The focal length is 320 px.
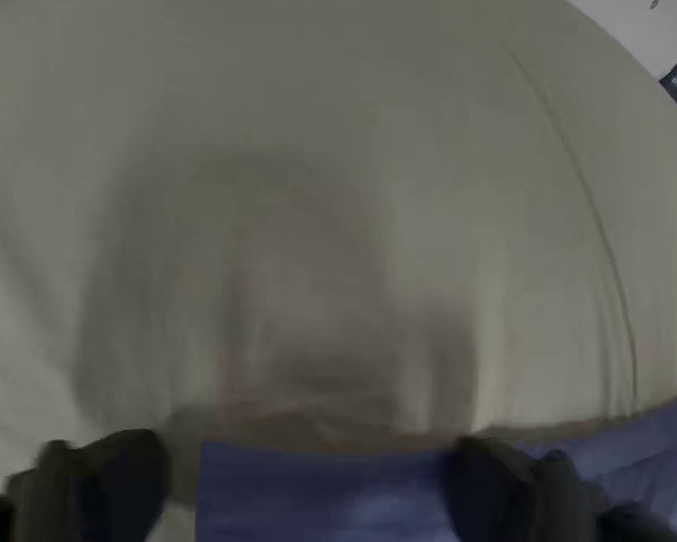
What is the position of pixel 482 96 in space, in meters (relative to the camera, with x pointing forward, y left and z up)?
(0.169, -0.091, 0.109)

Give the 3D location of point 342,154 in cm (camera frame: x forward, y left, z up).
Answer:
(13.3, -0.2, 5.0)

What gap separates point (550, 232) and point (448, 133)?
0.242ft

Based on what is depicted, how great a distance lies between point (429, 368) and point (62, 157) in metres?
0.189

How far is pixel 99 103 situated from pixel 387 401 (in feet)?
0.639

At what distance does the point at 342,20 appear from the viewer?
16.9 cm

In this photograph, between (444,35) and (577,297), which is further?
(444,35)

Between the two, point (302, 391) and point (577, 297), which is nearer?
point (302, 391)

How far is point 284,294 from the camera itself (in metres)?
0.112

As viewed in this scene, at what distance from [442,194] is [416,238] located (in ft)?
0.090

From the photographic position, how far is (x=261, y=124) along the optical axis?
0.130m

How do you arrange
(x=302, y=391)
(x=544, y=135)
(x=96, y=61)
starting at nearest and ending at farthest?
(x=302, y=391) < (x=96, y=61) < (x=544, y=135)

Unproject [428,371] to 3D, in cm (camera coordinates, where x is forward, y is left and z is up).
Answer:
(11.5, -3.5, -3.8)

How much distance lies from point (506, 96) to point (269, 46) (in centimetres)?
15.1

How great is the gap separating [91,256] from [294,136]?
99 mm

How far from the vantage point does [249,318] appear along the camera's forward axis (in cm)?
10.7

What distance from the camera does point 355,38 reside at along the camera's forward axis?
16.4 cm

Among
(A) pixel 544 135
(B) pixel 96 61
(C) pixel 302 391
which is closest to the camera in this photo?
(C) pixel 302 391

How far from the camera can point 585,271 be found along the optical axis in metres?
0.147

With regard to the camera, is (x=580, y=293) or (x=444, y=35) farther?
(x=444, y=35)

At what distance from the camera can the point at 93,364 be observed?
0.297ft

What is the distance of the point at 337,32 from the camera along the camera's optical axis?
163mm

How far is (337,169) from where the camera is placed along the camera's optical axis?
13.0cm
